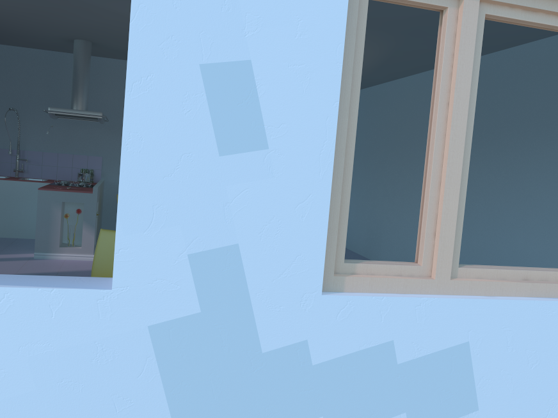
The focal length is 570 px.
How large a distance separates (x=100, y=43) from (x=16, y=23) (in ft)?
3.27

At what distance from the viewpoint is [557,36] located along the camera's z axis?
481 cm

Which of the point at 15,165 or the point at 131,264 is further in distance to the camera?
the point at 15,165

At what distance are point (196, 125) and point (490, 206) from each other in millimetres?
3974

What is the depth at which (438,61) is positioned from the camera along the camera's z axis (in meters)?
2.28

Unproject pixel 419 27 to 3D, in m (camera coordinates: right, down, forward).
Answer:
(1.23, -1.59, 4.96)

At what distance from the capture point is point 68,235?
241 inches

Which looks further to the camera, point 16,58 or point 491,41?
point 16,58

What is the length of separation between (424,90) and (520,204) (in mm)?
2476

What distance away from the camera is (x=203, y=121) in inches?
77.1

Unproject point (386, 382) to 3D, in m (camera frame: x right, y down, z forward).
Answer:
(0.42, 0.68, 2.24)

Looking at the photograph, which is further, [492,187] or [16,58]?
[16,58]

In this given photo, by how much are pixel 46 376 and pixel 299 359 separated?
34.9 inches

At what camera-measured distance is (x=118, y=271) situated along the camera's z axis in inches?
76.1

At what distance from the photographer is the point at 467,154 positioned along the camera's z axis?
7.64 ft

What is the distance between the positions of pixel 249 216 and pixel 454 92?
97cm

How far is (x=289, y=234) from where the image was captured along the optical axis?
2078mm

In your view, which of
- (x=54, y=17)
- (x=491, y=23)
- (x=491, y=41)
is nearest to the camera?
(x=491, y=23)

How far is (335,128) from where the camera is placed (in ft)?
6.85

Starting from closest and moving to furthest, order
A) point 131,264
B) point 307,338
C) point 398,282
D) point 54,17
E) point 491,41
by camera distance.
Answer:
point 131,264 < point 307,338 < point 398,282 < point 491,41 < point 54,17

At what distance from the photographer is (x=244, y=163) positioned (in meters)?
2.01

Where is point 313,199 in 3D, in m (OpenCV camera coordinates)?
(0.13, -0.04, 2.09)

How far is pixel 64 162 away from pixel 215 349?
6.51m
